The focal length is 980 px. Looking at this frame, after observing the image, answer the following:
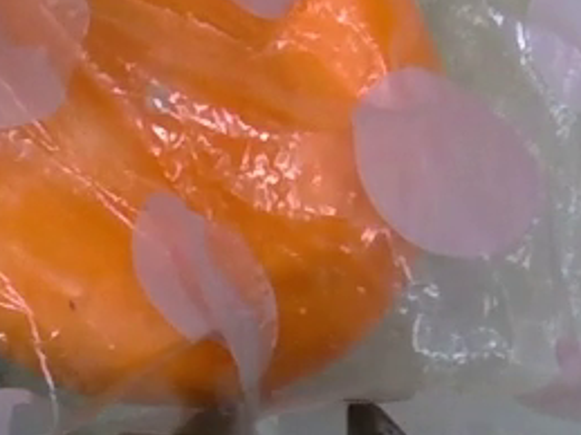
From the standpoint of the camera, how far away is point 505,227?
0.121 metres

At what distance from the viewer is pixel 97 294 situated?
0.118m

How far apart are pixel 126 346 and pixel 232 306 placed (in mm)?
13

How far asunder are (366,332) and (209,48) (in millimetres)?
43

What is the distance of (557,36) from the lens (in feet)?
0.447

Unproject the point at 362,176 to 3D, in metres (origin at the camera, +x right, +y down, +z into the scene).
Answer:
(0.009, -0.005, 0.119)

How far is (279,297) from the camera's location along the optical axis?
12.1cm

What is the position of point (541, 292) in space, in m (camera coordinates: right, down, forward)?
(0.040, 0.012, 0.155)

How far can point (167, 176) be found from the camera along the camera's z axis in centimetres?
11.8

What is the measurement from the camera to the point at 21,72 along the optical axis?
0.119m

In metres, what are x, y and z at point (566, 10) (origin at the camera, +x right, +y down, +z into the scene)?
(0.039, -0.029, 0.136)

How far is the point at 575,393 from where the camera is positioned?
0.156 m

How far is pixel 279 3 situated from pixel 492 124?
0.031 m

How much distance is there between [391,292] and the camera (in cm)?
12.7

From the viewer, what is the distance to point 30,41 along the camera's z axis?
11.9 cm
